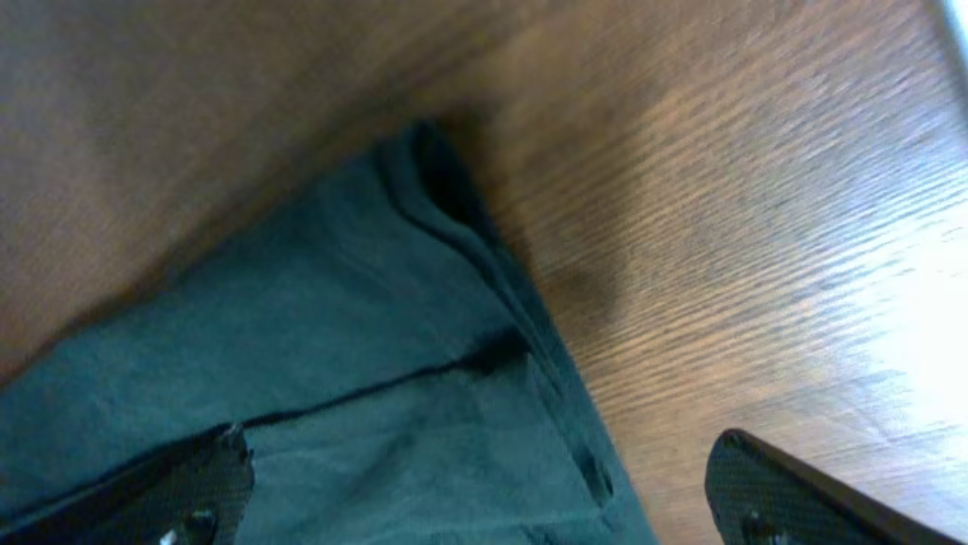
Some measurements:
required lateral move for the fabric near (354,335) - left
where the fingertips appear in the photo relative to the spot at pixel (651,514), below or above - above
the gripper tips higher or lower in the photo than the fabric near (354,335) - lower
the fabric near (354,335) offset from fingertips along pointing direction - 6.6 centimetres
